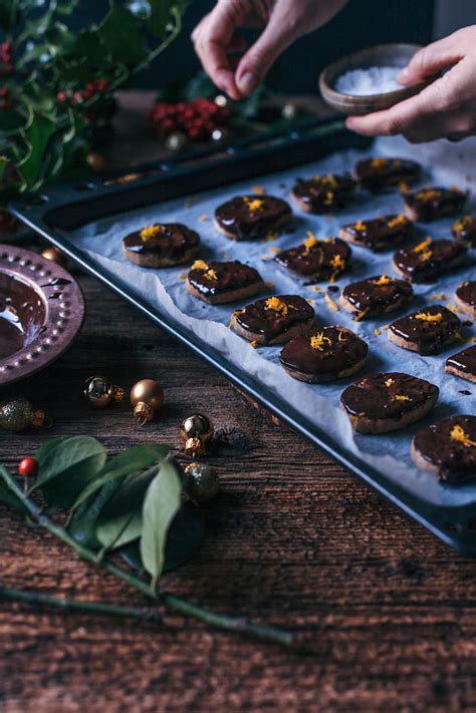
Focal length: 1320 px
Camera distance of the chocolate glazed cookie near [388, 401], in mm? Roughly 789 mm.
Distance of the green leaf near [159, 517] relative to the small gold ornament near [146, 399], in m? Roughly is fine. Roughly 0.14 m.
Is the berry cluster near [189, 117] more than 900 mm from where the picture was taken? Yes.
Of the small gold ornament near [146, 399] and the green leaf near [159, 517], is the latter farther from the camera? No.
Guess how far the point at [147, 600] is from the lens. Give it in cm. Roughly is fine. Roughly 71 cm.
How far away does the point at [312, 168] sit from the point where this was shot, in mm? Roughly 1073 mm.
